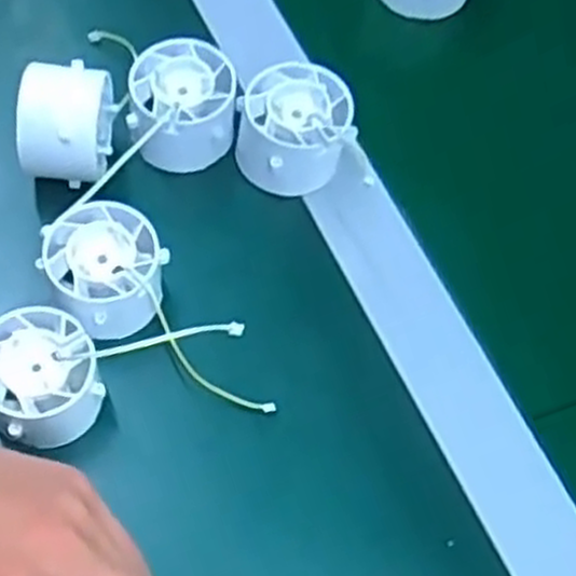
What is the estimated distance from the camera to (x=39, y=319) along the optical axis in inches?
13.70

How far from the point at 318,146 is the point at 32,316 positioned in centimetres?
15.1

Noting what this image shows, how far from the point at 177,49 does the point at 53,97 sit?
69 mm

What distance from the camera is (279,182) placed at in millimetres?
421

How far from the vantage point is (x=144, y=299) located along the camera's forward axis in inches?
14.43

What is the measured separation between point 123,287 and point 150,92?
4.11 inches

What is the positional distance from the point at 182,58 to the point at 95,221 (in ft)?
0.318

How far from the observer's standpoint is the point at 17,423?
333 mm

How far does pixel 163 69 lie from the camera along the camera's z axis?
41.5 cm

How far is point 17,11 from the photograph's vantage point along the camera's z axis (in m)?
0.474

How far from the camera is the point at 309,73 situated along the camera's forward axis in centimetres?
42.2

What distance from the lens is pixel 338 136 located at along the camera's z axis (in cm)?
41.2

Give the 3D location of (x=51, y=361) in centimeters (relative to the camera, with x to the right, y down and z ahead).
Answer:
(-9.8, 3.0, 34.6)

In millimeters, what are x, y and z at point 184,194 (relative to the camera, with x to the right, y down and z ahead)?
(-51, -45, 430)

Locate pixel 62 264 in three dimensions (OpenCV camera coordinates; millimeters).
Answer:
(-97, -10, 365)

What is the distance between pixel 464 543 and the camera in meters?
0.355
